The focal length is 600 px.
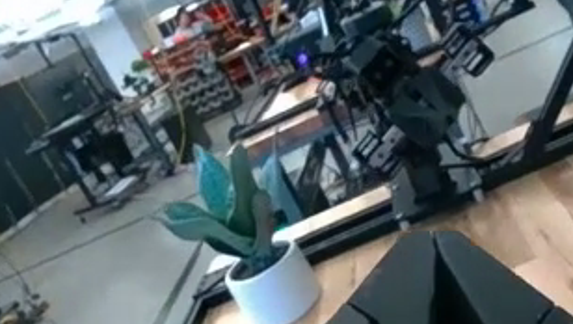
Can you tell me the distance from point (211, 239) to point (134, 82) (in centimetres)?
490.9

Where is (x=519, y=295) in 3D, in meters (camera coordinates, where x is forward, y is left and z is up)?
(0.074, -0.030, -0.017)

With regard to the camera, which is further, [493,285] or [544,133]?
[544,133]

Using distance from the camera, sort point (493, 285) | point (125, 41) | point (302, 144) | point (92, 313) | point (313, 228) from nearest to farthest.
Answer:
point (493, 285) → point (313, 228) → point (302, 144) → point (92, 313) → point (125, 41)

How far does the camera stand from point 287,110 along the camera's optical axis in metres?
2.035

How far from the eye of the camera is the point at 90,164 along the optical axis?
5582mm

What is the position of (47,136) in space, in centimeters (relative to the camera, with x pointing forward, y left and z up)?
(529.0, 191.4, 20.9)

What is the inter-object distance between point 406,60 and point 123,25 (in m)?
4.935

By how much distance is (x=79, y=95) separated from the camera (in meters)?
5.533

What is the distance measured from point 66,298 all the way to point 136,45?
216.1 centimetres

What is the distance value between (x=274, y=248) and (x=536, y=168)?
357 millimetres

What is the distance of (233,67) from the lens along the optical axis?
5.326 m

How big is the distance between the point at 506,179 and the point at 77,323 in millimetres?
3484

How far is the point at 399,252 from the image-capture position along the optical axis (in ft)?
0.302

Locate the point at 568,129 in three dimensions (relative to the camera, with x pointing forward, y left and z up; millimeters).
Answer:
(783, -389, 45)

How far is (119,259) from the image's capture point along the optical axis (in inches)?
176.15

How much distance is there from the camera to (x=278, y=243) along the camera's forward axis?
775 mm

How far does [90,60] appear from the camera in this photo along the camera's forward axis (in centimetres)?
534.7

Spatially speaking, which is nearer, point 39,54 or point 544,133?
point 544,133

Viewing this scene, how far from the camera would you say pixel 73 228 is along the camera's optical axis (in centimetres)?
561.6

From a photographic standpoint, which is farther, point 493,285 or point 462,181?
point 462,181

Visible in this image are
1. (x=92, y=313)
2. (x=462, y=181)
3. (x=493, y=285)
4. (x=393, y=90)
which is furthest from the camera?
(x=92, y=313)

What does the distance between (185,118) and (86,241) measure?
1.295 meters
